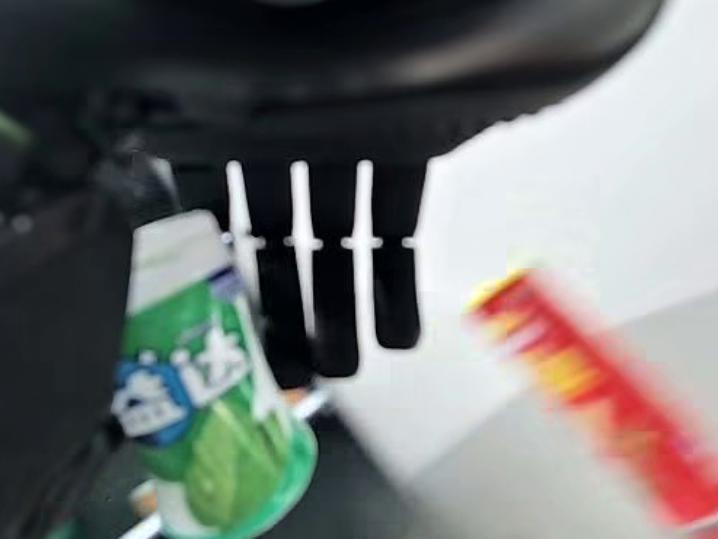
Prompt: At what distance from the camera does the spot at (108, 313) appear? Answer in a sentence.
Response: From where the picture was taken, the spot at (108, 313) is about 6.5 centimeters away.

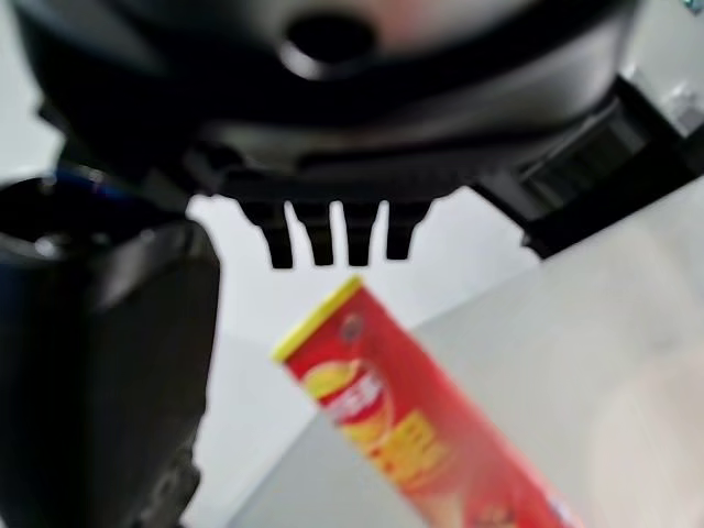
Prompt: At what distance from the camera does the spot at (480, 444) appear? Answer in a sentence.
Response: From where the picture was taken, the spot at (480, 444) is about 14.9 centimeters away.

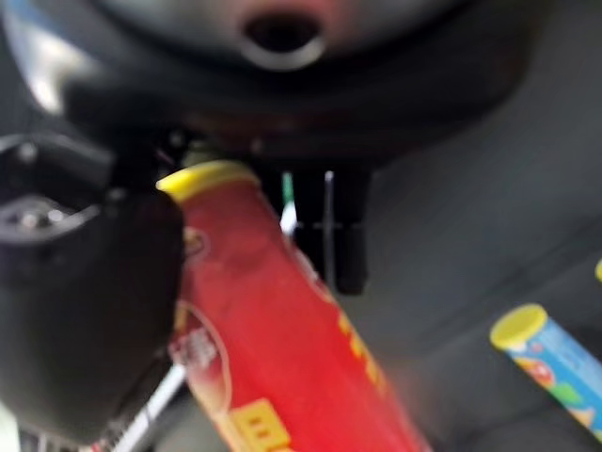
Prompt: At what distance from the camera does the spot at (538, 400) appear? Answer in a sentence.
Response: From where the picture was taken, the spot at (538, 400) is about 44.6 centimeters away.

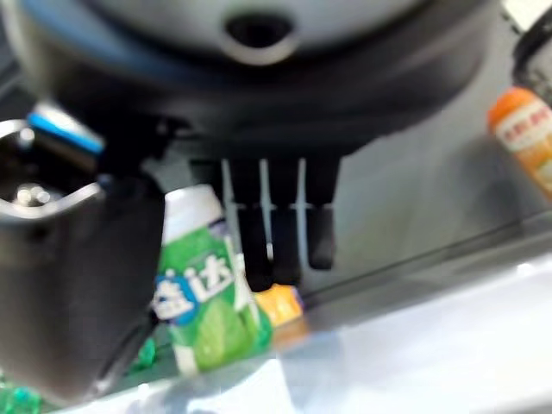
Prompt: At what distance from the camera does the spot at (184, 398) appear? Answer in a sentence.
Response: From where the picture was taken, the spot at (184, 398) is about 8.4 centimeters away.

